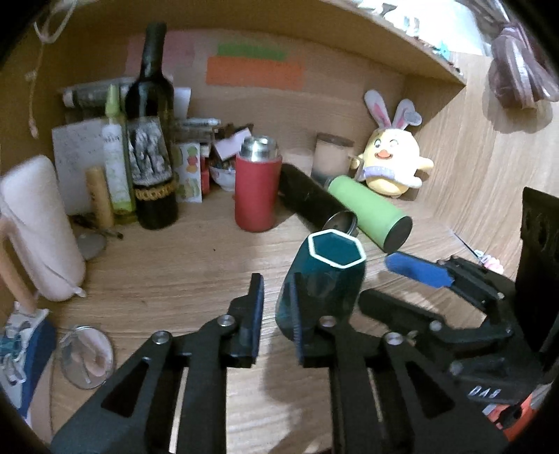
estimated depth of point 157,83 (mm) = 190
point 234,374 to point 176,378 straight line (mm) = 107
point 234,374 range from camera (mm) = 140
measured distance point 294,87 to point 157,83 (mm) = 315
